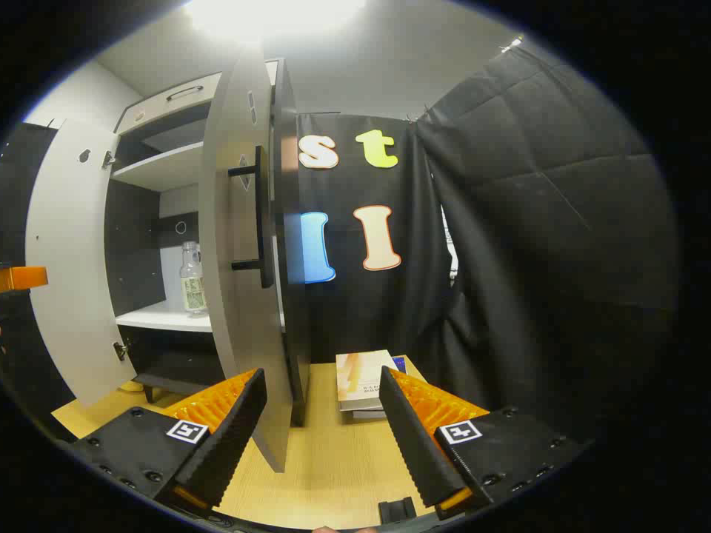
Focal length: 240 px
**Checking: how far is the spot at column 219, row 236 from the spot at column 458, row 143? (Unit: millimetres)**
They're about 970 millimetres apart.

**What's the depth of the spot at column 219, row 236 in this frame? (Unit: millimetres)**
Depth: 158 millimetres.

**The spot at column 245, row 320 is how far from the camera? (Unit: millimetres)**
The camera is 207 millimetres from the spot at column 245, row 320.

**Estimate how far from the lens the spot at column 368, row 399 is. (Unit: millimetres)**
Somewhere near 458 millimetres.

**how far is it the spot at column 312, row 201 to the spot at column 408, row 154
(Unit: millimetres)**
My estimate is 587 millimetres.

**Compute the depth of the spot at column 154, row 257 in camera coordinates. (Unit: millimetres)**
Looks like 568 millimetres.

**What's nearer the camera in this picture, the spot at column 458, row 143 or the spot at column 408, row 154?**
The spot at column 458, row 143 is closer to the camera.

**Give me the direct distance from the spot at column 368, row 399 to the spot at column 245, row 320. (Unit: millimetres)**
I'd say 406 millimetres.

